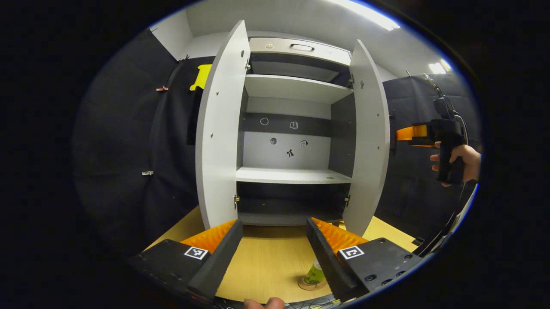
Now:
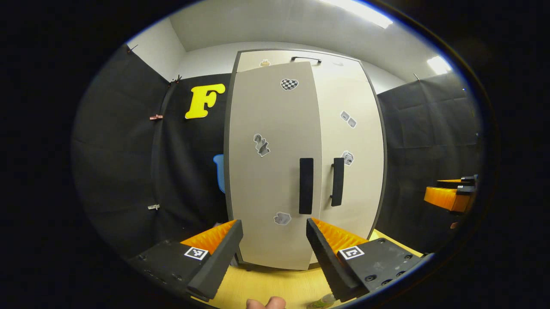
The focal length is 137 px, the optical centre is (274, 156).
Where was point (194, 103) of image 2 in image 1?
[199, 78]
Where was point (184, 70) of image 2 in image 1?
[191, 51]
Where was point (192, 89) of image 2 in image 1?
[199, 67]
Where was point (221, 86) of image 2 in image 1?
hidden
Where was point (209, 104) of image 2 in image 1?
hidden
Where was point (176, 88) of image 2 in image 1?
[183, 66]
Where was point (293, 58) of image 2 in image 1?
[292, 44]
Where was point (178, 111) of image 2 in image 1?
[182, 86]
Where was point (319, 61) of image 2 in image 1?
[312, 48]
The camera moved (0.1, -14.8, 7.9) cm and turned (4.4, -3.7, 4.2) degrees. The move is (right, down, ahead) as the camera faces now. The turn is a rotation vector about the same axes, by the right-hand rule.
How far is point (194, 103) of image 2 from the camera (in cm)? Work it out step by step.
In image 1: (199, 78)
Lens distortion: too large to triangulate
Estimated depth: about 84.7 cm
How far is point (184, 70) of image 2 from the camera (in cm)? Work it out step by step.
In image 1: (191, 51)
Lens distortion: too large to triangulate
Estimated depth: about 85.6 cm
